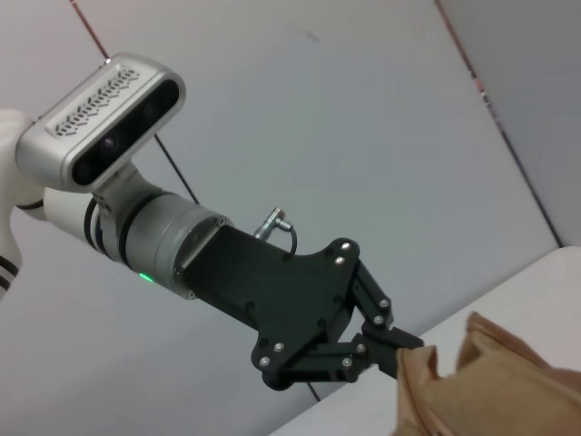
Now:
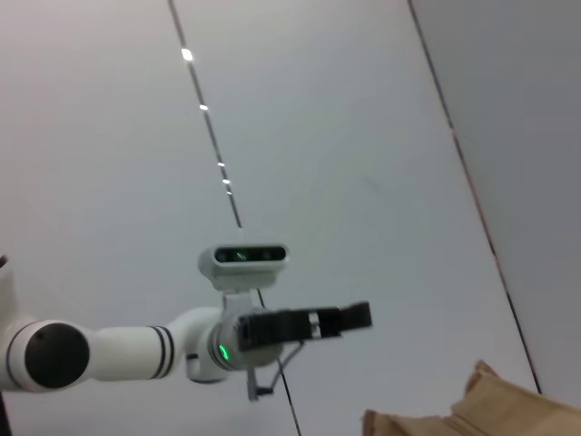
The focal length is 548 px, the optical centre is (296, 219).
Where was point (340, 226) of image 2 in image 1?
[274, 103]
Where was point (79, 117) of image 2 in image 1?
out of view
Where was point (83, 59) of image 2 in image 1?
out of view
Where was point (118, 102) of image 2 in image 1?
out of view
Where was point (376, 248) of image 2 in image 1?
[324, 119]
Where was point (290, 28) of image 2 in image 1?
out of view
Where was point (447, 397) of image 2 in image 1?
[443, 268]
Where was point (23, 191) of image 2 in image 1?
out of view
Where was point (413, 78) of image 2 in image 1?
out of view
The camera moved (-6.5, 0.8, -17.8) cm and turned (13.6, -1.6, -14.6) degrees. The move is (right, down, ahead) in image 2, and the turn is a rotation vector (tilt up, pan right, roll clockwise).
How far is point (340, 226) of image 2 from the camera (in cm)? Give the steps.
Same point in image 1: (274, 103)
Lens distortion: small
Without the rotation = (274, 103) rotated by (-13.6, 1.6, 14.6) degrees = (302, 234)
Disparity in x = 302 - 340 = -38 px
Pixels from centre = 302 - 296 = 6 px
Depth = (focal length × move right - pixels from centre × move ahead) / disparity = (548 × (-6.5) - 6 × (-17.8)) / (-38) = (-3562 - (-106.8)) / (-38) = -3455.2 / (-38) = 90.9 cm
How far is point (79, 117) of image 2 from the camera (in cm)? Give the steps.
Same point in image 1: out of view, so can't triangulate
Depth by eye ≈ 85.4 cm
